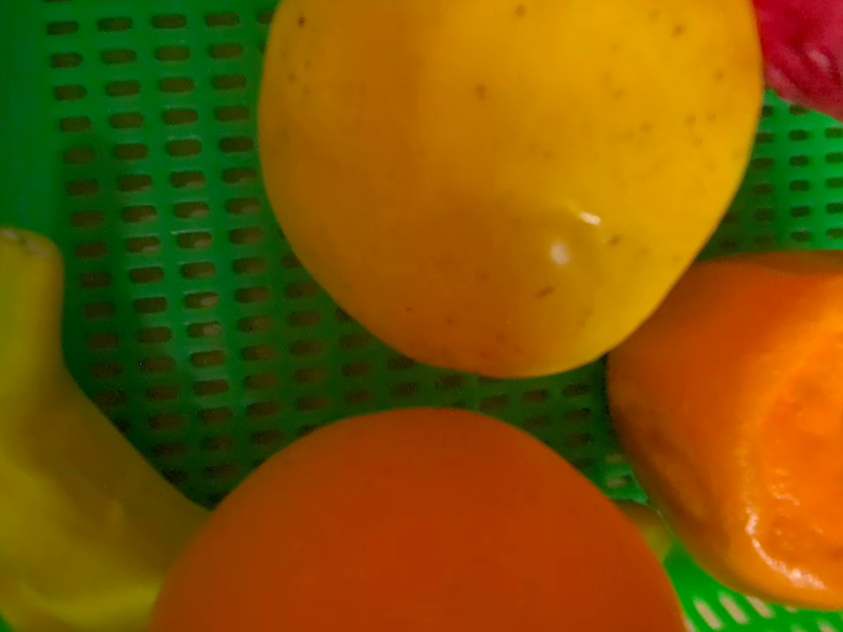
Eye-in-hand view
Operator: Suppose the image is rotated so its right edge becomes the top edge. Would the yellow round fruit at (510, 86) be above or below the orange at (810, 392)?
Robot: below
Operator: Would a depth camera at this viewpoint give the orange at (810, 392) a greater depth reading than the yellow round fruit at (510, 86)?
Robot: yes
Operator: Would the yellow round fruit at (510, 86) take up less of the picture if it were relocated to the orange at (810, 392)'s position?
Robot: yes
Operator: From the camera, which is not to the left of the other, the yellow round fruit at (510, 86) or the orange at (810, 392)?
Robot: the orange
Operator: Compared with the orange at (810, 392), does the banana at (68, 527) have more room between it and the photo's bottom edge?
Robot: no
